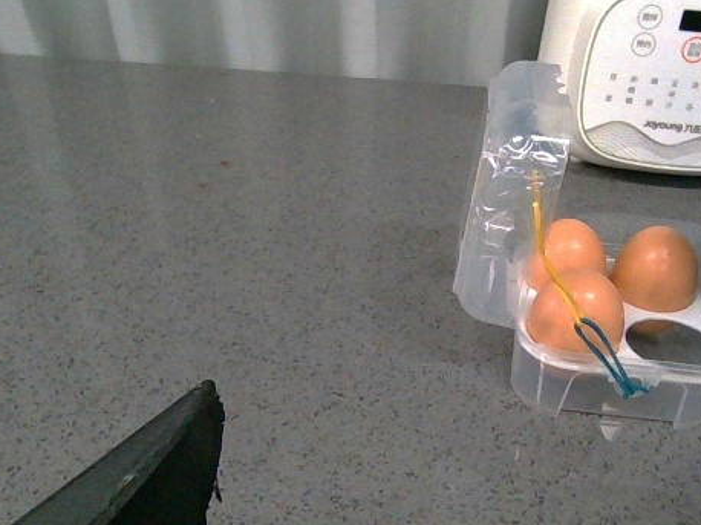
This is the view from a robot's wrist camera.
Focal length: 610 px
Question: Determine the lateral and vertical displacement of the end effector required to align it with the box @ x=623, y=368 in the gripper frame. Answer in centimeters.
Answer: Move 8.3 cm right and 10.0 cm down.

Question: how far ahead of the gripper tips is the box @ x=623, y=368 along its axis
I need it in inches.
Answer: Approx. 5.3 in.

